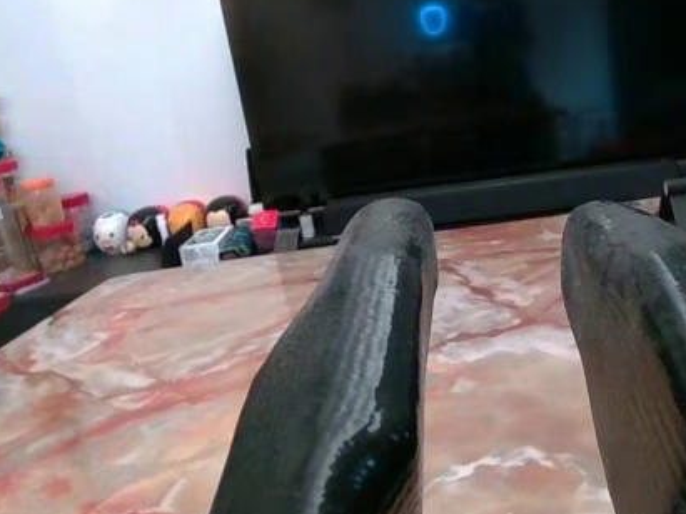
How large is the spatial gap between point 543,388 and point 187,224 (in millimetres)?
1234

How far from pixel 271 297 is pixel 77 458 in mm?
299

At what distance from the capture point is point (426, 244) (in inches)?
3.40

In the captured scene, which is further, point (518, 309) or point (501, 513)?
point (518, 309)

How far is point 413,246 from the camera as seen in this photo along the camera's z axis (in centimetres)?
8.1

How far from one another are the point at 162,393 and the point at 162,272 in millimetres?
418

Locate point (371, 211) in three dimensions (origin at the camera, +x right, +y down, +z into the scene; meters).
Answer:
(0.004, -0.006, 0.091)

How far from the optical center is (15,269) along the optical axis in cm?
167.5

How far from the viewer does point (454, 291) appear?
64.9 centimetres

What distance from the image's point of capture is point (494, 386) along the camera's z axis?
0.457 meters

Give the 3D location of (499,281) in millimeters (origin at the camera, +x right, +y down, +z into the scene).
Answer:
(153, 23, 650)

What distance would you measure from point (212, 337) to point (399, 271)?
0.605 metres

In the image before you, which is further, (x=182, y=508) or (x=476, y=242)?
(x=476, y=242)

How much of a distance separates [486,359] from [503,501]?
0.544ft

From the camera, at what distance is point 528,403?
0.427 m

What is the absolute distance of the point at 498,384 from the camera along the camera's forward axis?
0.458 metres

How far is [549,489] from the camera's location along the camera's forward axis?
341 millimetres

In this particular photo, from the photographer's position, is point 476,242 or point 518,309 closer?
point 518,309

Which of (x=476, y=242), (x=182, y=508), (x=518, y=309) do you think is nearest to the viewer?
(x=182, y=508)

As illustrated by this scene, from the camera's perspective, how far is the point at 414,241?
8.3cm

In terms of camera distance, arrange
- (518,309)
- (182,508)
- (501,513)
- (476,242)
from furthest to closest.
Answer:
(476,242) → (518,309) → (182,508) → (501,513)

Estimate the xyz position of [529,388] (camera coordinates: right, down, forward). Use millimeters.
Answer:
(125, 87, 445)

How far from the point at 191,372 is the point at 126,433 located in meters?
0.092
